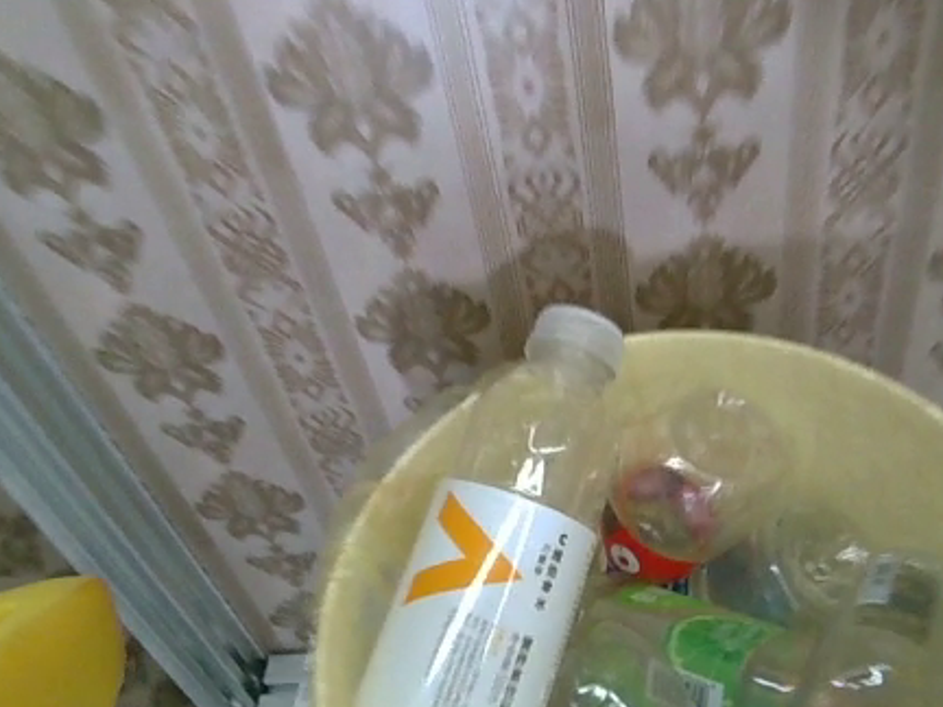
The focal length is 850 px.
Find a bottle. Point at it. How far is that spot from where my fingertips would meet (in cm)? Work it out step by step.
Where the fingertips would meet: at (541, 611), depth ≈ 9.4 cm
Bottle: at (466, 657), depth ≈ 28.9 cm
Ahead = object depth - fingertip depth = 28.9 - 9.4 = 19.5 cm
Right of the fingertips ≈ -2.2 cm
Down from the fingertips ≈ 8.8 cm
Distance = sqrt(ahead^2 + right^2 + down^2) = sqrt(19.5^2 + (-2.2)^2 + 8.8^2) = 21.5 cm
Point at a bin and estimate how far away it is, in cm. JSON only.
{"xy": [893, 461], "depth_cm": 35.8}
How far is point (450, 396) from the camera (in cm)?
38.0
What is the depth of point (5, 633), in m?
0.078
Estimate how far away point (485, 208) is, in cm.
38.6
